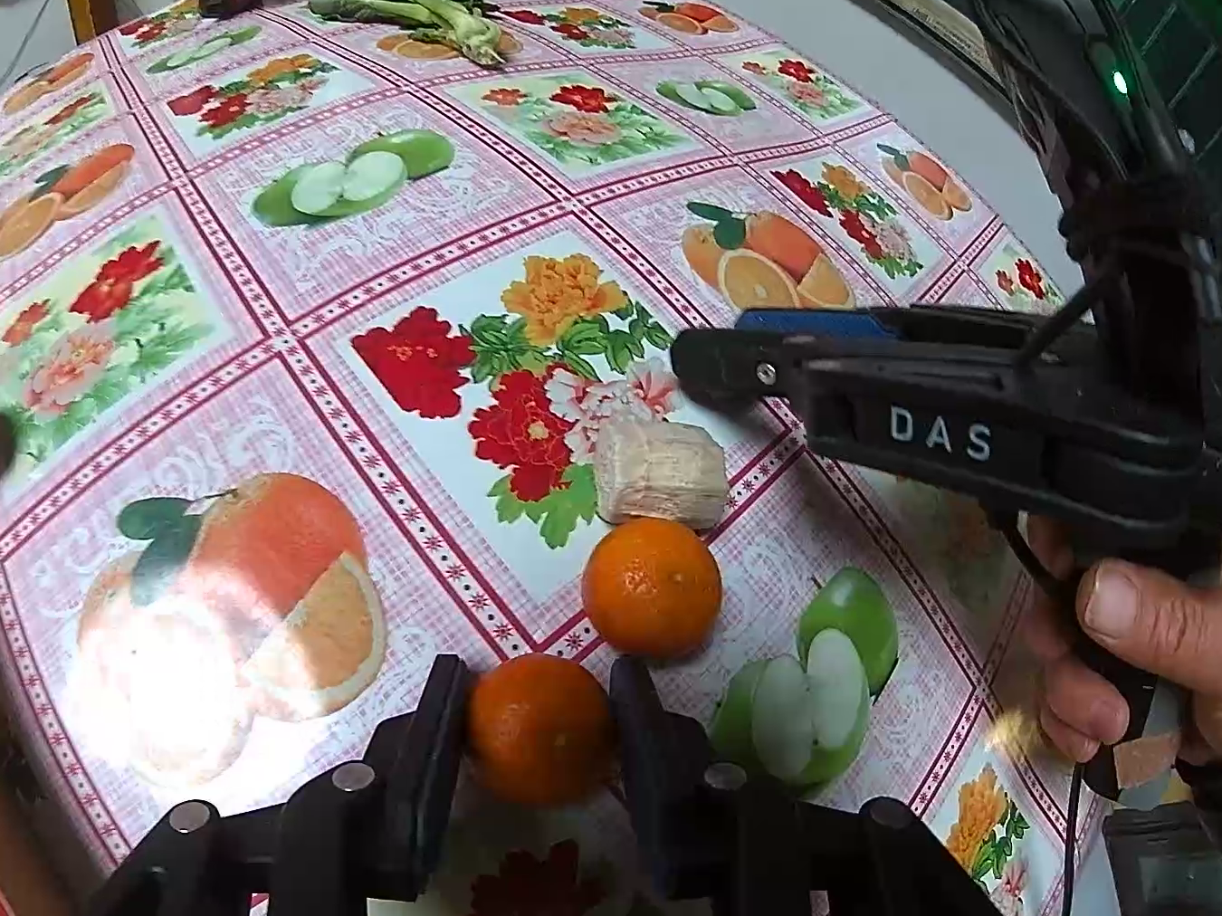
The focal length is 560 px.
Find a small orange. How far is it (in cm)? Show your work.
Position in the image: (653, 581)
Edges: (582, 577), (722, 597)
Span in the image = √((722 − 582)² + (597 − 577)²) = 141 px
Real span ≈ 3.4 cm
Depth = focal length × real span ÷ span in the image = 560 × 3.4 ÷ 141 = 13.5 cm
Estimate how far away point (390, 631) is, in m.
0.132
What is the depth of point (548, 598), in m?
0.142
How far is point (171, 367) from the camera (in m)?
0.144
